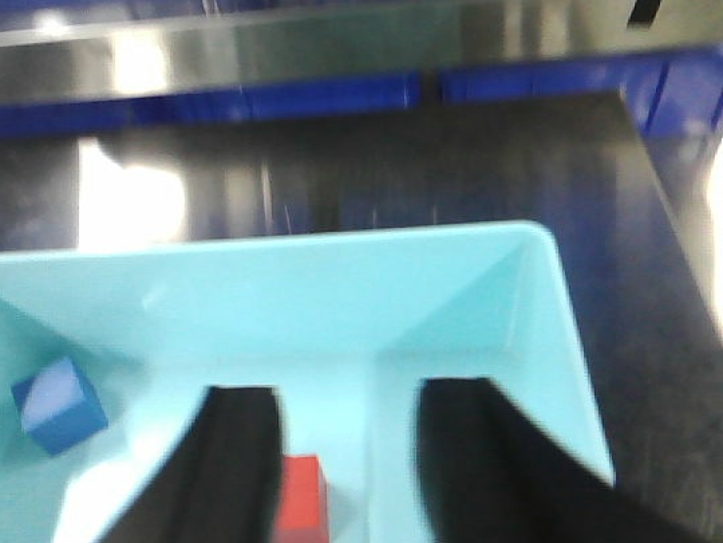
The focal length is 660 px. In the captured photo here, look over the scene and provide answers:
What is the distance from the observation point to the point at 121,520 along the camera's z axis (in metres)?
0.08

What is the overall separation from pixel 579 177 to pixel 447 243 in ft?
0.65

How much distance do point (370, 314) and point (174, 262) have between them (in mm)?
111

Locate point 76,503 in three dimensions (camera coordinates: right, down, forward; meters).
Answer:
(-0.154, 0.125, 0.359)

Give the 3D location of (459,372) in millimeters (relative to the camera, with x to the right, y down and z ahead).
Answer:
(57, 58, 390)

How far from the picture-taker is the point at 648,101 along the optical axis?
1025mm

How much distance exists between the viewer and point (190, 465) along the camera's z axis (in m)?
0.09

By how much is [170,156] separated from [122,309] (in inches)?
8.37

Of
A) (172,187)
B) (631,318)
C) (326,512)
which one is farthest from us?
(172,187)

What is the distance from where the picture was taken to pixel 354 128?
0.55 metres

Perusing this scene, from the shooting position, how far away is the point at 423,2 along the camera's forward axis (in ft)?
1.53

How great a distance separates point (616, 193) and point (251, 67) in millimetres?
287

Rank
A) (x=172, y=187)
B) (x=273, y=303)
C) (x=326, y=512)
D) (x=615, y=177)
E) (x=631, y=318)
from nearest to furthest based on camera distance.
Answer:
(x=326, y=512)
(x=273, y=303)
(x=631, y=318)
(x=615, y=177)
(x=172, y=187)

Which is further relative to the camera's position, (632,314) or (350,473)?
(632,314)

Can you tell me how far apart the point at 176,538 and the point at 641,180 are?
0.47 metres

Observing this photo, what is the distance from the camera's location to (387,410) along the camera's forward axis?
377 millimetres

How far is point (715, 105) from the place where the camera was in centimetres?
103.8

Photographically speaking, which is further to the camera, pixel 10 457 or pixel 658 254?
pixel 658 254

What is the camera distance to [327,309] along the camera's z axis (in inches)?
14.50

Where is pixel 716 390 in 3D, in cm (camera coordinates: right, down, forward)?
(19.2, 6.4, 37.1)

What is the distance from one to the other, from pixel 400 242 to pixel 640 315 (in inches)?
6.70

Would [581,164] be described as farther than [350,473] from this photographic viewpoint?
Yes

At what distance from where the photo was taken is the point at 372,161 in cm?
51.6
